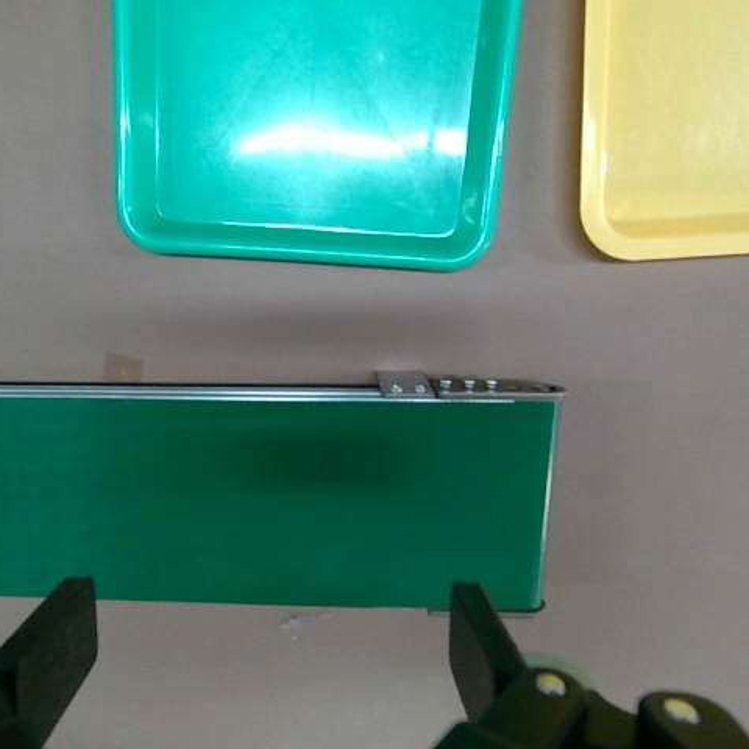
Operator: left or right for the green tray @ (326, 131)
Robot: Right.
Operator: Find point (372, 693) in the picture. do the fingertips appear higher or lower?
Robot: Higher.
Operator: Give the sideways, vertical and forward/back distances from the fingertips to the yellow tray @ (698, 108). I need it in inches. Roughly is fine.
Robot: 10 in to the right / 8 in up / 10 in forward.
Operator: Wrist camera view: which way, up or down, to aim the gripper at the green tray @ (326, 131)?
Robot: Up.
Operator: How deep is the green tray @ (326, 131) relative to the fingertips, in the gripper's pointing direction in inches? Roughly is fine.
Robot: Around 11 in.
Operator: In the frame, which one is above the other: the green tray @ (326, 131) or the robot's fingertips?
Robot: The green tray @ (326, 131).
